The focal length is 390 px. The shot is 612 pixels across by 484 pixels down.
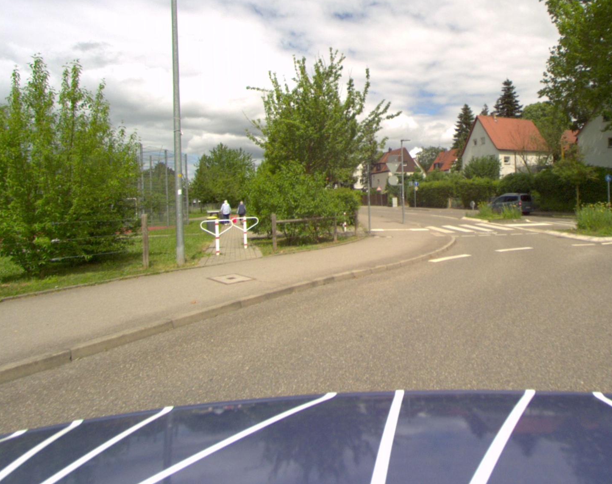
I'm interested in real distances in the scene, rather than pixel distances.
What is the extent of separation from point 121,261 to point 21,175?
10.6ft

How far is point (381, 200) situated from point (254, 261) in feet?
174

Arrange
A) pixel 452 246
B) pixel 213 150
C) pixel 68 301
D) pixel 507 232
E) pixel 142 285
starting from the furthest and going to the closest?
1. pixel 213 150
2. pixel 507 232
3. pixel 452 246
4. pixel 142 285
5. pixel 68 301

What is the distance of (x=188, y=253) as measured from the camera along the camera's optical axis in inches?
500

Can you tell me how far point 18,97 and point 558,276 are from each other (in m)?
10.2

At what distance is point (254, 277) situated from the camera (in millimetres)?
8305

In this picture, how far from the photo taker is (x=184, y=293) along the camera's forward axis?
7355mm

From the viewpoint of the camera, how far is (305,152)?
46.1 feet

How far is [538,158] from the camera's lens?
38.3 meters

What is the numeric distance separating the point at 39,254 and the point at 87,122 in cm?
231

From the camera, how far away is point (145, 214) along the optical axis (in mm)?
10610

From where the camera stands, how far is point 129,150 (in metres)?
8.30

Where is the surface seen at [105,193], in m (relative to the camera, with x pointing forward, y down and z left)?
(8.41, -0.98, 3.58)

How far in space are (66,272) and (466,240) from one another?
1190 centimetres

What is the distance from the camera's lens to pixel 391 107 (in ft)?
43.8

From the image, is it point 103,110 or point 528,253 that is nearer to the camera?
point 103,110

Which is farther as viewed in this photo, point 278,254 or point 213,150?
point 213,150

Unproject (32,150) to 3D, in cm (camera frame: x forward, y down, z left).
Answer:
(851, -177, 484)

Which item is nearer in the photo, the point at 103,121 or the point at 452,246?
the point at 103,121

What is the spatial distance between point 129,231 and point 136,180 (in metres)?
1.27

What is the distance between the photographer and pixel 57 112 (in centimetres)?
782

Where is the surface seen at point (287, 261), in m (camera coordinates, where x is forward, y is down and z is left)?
(10.11, 0.45, 0.30)

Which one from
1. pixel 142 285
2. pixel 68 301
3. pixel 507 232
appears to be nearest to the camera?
pixel 68 301
